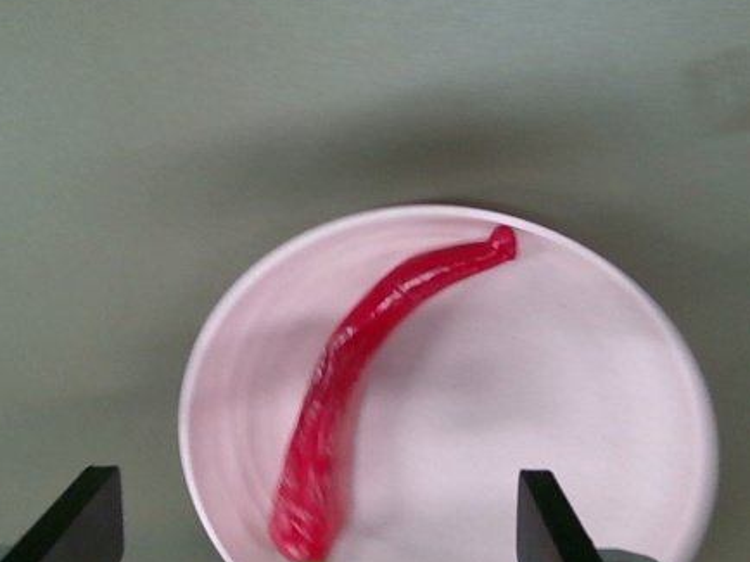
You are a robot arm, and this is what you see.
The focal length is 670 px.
Operator: Advance the TCP 1 inch along its approach direction: would it remain short of the chili near [332, 383]? Write 1 for yes and 0 for no.
Robot: 1
